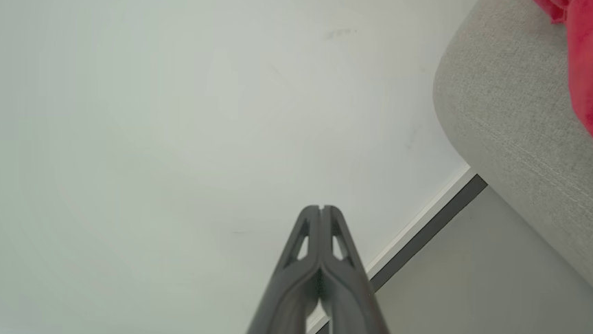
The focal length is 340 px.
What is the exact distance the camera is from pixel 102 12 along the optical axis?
20.45 inches

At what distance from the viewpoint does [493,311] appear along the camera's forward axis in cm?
51.2

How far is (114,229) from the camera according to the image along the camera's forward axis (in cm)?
69.0

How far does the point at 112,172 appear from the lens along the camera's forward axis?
635 millimetres

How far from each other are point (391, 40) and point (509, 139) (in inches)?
12.89

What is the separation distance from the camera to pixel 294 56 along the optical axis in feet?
1.797

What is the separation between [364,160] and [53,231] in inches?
25.03

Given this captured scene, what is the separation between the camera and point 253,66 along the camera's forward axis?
55.4cm

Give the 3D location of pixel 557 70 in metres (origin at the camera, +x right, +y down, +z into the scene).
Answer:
(0.186, -0.070, 0.226)

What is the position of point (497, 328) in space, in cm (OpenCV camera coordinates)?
(32.5, 26.1, 49.0)

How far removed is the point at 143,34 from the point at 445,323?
70.6cm

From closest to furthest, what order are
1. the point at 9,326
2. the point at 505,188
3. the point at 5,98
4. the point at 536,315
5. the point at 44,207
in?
the point at 505,188 → the point at 536,315 → the point at 5,98 → the point at 44,207 → the point at 9,326

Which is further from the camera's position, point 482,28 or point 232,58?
point 232,58

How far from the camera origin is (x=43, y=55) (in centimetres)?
54.4

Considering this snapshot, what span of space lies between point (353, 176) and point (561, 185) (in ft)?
1.450

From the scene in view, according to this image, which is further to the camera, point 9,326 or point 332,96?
point 9,326

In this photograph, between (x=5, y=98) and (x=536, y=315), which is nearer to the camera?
(x=536, y=315)

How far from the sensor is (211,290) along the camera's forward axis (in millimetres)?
769

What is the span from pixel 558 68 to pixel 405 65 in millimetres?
342

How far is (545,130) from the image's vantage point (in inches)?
8.87

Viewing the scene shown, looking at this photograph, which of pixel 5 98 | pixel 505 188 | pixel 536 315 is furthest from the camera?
pixel 5 98

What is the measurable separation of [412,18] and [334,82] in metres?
0.155

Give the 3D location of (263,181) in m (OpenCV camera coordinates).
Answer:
(-0.064, 0.028, 0.646)
